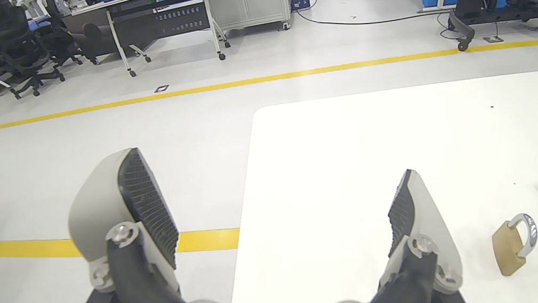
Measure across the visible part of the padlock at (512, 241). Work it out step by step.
Physical span ≈ 3.6 cm
Edges: (499, 228), (527, 256)
Span in the image = √((527 - 499)² + (256 - 228)²) = 40 px
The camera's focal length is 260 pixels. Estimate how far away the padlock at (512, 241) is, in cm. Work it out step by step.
Depth = focal length · physical span / span in the image = 260 · 3.6 / 40 = 23.4 cm
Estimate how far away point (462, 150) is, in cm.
35.8
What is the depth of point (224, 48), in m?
2.978
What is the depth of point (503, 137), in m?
0.363
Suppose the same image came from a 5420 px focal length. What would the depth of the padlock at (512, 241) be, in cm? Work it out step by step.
Depth = focal length · physical span / span in the image = 5420 · 3.6 / 40 = 487.8 cm
